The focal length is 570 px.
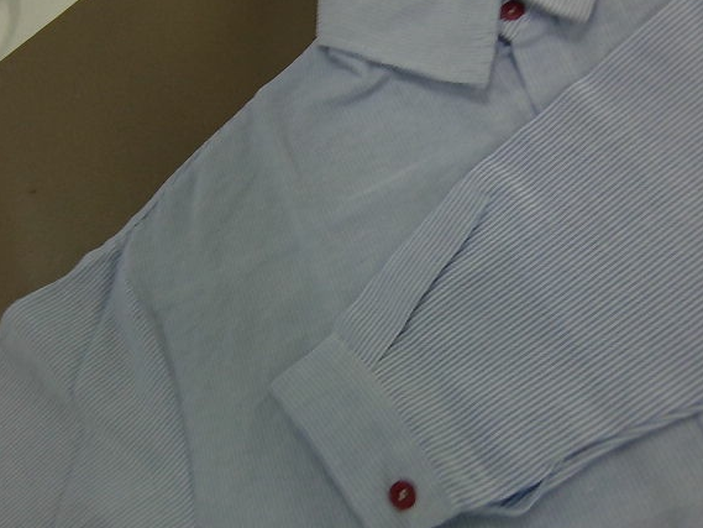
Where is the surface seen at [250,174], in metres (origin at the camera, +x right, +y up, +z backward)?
(-0.061, 0.053, -0.342)

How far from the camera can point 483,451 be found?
0.879 feet

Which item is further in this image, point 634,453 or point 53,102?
point 53,102

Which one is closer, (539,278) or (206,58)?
(539,278)

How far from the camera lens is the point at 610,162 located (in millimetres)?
274

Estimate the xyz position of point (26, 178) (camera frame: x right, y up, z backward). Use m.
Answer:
(-0.230, 0.060, -0.404)

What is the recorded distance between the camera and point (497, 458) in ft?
0.871

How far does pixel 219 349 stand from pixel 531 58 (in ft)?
0.765

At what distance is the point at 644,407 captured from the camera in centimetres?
25.0

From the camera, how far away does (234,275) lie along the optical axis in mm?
335

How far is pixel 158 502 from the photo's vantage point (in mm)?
326

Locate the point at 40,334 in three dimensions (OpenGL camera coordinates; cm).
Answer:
(-20.5, -4.6, -37.6)

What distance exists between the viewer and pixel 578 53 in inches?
11.34

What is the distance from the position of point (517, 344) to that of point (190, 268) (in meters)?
0.194

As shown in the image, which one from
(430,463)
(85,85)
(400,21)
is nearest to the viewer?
(430,463)

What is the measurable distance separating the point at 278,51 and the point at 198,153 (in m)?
0.081

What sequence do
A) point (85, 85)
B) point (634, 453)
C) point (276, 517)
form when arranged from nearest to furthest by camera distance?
point (634, 453) < point (276, 517) < point (85, 85)

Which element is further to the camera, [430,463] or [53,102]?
[53,102]

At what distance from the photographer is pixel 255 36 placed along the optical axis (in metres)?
0.358

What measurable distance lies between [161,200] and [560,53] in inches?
9.74

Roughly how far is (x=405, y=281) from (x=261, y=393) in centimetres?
10.2

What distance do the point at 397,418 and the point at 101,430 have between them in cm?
18.7

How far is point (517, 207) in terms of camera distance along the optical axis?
28.4 cm
